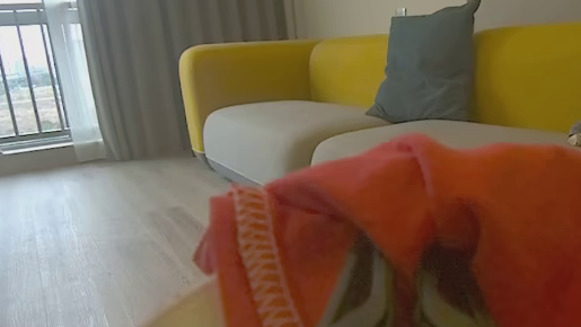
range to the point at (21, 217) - 2.4 m
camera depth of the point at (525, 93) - 1.6 m
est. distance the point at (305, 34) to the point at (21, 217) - 1.9 m
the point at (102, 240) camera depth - 2.0 m
